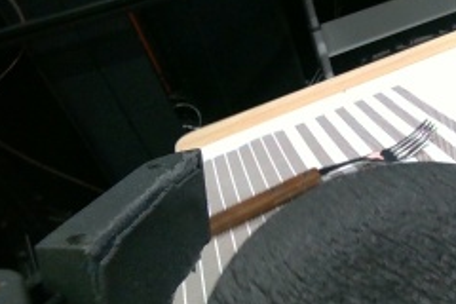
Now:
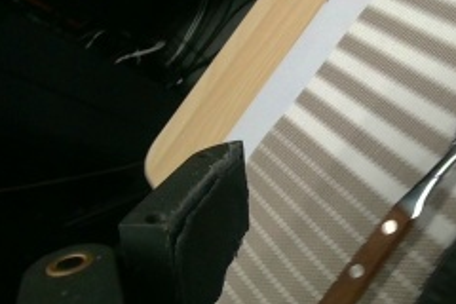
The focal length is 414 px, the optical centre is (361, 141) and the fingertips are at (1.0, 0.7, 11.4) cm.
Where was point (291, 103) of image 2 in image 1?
[291, 126]
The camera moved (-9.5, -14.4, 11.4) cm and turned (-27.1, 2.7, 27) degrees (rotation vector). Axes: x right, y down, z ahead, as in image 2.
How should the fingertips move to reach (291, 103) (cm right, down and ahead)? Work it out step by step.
Same point in image 1: (291, 126)
Lens distortion: small
Without the rotation = (291, 126) rotated by (27.1, -2.7, -27) degrees = (213, -37)
Disparity in y = -37 - 103 = -140 px
Pixels from centre = -37 - 141 = -178 px
Depth = (focal length * move down - pixels from centre * move ahead) / disparity = (414 * (-14.4) - (-178) * 11.4) / (-140) = (-5961.6 - (-2029.2)) / (-140) = -3932.4 / (-140) = 28.1 cm
Right of the camera = (x - centre x) * depth / focal length = (291 - 361) * 28.1 / 414 = -4.8 cm
Down from the camera = (y - centre y) * depth / focal length = (103 - 141) * 28.1 / 414 = -2.6 cm
From the fingertips = (right, down, depth) - fingertips = (-4.8, -2.6, 28.1) - (1.0, 0.7, 11.4) = (-5.8, -3.3, 16.7) cm
Between the fingers? no
